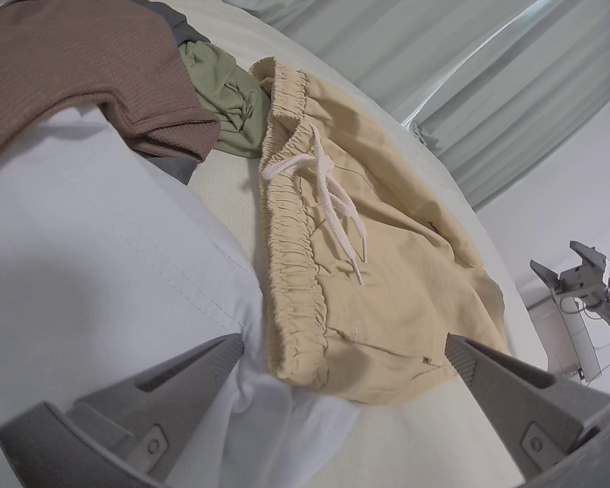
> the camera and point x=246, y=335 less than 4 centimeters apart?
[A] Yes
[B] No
B
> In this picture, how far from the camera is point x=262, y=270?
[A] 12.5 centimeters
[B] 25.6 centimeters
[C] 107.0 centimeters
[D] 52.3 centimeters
A
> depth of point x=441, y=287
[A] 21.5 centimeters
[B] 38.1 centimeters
A
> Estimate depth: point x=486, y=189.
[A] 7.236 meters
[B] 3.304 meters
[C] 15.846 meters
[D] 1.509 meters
D
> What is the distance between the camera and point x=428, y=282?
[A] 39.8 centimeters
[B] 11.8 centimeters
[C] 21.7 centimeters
C
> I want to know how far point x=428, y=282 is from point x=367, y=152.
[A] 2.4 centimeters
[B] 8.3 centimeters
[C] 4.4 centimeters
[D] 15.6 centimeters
D
